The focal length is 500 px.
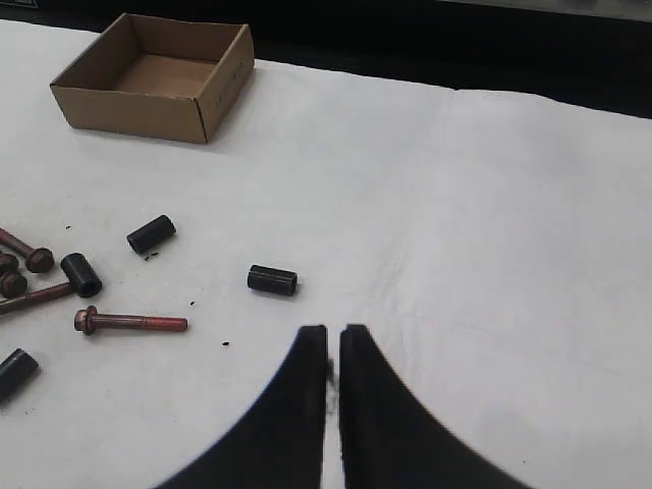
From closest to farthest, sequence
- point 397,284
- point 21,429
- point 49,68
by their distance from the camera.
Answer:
1. point 21,429
2. point 397,284
3. point 49,68

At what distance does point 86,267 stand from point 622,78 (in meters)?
0.570

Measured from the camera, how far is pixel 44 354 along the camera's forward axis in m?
0.350

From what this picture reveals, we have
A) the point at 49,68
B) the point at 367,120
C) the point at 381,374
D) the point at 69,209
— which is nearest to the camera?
the point at 381,374

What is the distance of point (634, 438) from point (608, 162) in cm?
26.8

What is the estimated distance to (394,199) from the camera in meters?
0.452

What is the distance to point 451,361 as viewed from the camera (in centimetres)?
34.3

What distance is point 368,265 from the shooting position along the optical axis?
0.400 meters

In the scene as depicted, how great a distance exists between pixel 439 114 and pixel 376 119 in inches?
2.69

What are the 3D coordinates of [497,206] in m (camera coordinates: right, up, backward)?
(0.146, 0.015, -0.445)

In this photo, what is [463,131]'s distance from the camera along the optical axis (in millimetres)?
516

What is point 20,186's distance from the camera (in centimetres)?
46.6

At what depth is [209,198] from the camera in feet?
1.490

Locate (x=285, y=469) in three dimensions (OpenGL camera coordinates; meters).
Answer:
(-0.006, -0.032, -0.065)

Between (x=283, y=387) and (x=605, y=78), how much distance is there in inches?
23.74

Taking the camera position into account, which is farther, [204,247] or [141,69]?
[141,69]

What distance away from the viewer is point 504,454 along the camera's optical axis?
0.301 metres

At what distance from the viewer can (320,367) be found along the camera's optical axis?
0.095 m

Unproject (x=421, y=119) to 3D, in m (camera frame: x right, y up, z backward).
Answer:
(0.094, 0.109, -0.532)

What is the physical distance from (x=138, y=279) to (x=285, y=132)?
21.4 centimetres

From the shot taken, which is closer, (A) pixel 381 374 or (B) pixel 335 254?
(A) pixel 381 374
